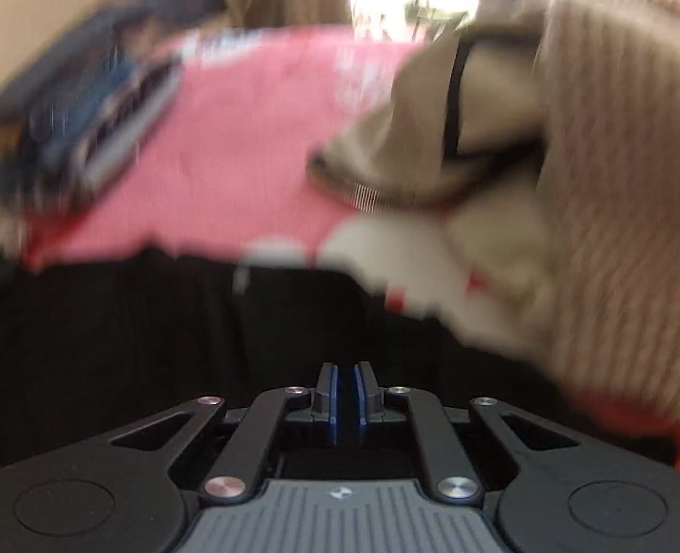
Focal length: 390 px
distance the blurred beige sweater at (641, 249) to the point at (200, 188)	343 mm.
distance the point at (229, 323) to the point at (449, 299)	138 mm.
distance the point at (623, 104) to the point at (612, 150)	24 mm.
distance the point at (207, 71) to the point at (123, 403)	496 mm.
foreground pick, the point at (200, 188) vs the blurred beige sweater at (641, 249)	The blurred beige sweater at (641, 249).
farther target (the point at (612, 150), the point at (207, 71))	The point at (207, 71).
